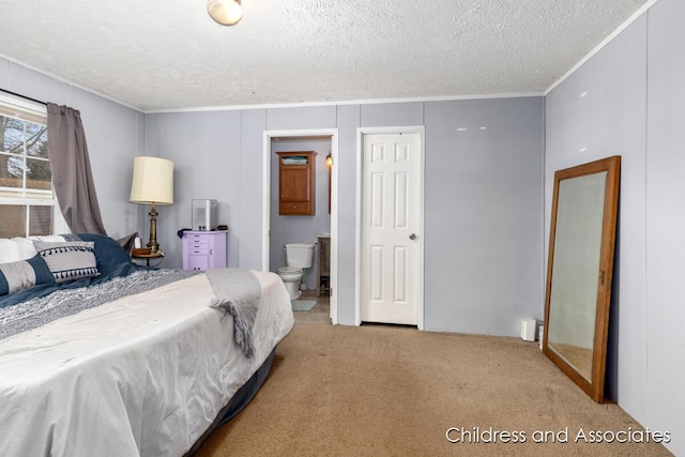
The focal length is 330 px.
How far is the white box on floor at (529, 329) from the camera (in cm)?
312.5
